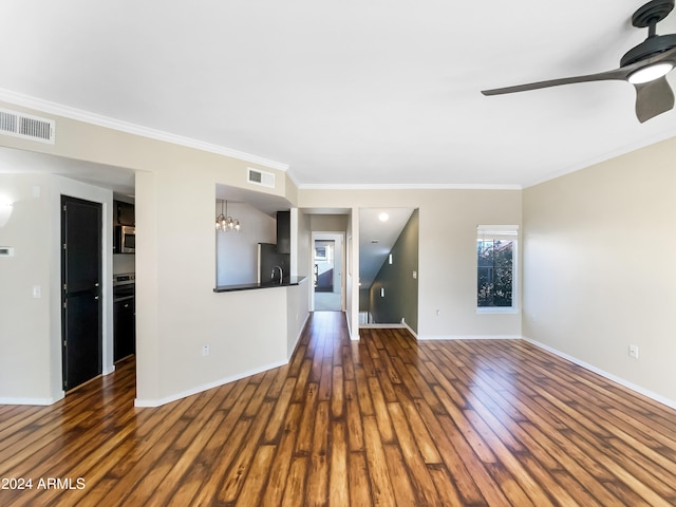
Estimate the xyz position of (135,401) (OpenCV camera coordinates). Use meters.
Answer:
(-1.94, 1.43, 2.56)

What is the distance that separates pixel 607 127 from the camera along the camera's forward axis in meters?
2.51

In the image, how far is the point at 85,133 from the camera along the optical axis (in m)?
2.23

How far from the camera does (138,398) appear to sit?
2.56 meters

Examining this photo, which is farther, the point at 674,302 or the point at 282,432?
the point at 674,302

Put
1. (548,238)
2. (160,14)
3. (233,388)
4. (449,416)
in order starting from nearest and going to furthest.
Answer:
(160,14) < (449,416) < (233,388) < (548,238)

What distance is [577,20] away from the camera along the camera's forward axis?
1.32 meters

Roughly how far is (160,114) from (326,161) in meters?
1.76

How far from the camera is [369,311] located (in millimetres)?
8820

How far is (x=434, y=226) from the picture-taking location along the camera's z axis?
182 inches

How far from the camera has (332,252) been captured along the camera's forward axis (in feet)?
34.7

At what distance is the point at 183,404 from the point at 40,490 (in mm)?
1002

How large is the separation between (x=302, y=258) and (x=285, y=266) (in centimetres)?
58

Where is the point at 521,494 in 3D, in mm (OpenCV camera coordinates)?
(1106, 1456, 1607)

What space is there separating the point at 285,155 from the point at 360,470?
305 centimetres

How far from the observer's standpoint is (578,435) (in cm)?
213

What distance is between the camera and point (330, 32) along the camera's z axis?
139 centimetres

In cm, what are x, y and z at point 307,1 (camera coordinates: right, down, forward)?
(-14, -116, 123)

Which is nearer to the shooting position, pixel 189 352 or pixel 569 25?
pixel 569 25

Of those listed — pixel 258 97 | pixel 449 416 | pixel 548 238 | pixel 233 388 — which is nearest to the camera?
pixel 258 97

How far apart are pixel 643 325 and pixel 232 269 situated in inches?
220

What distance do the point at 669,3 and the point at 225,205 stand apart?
499 cm

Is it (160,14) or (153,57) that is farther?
(153,57)
